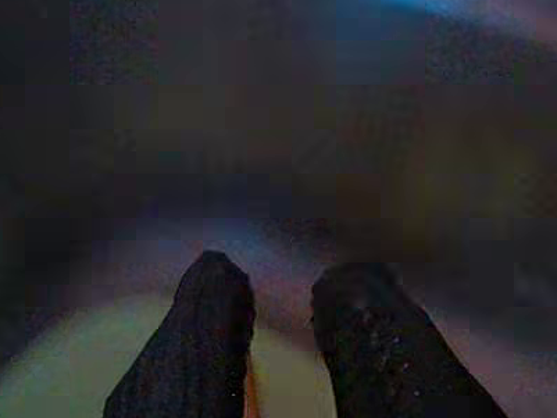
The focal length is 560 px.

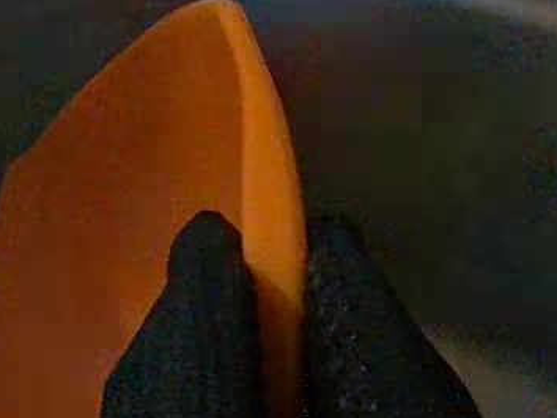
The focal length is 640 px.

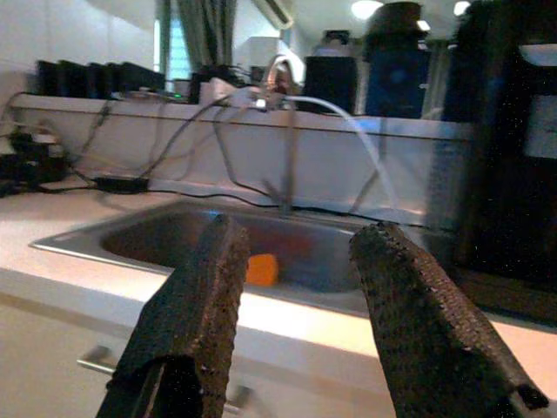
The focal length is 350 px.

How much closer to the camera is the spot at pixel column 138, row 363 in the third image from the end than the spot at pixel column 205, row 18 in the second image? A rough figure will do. 66 mm.
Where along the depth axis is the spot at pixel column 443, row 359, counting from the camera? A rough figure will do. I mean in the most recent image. 62 mm.
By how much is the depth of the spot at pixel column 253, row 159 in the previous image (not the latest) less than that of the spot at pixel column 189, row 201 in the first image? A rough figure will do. 181 mm.
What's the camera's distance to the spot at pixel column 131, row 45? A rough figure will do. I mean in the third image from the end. 217 mm.
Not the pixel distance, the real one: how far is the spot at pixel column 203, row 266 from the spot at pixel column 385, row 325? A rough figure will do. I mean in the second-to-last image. 23 mm.
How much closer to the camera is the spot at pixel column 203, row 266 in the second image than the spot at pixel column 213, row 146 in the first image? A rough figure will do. 182 mm.
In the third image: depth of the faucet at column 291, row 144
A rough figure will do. 788 mm.
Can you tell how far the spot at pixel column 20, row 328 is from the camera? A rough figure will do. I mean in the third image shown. 410 mm.
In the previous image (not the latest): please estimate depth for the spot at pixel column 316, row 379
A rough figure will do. 71 mm.
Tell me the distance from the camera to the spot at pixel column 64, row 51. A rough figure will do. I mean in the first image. 200 mm.
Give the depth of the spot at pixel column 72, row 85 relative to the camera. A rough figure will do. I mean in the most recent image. 1034 mm.
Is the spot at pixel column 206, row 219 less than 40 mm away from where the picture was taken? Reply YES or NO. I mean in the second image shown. NO.
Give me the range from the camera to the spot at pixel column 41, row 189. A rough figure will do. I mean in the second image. 224 mm.
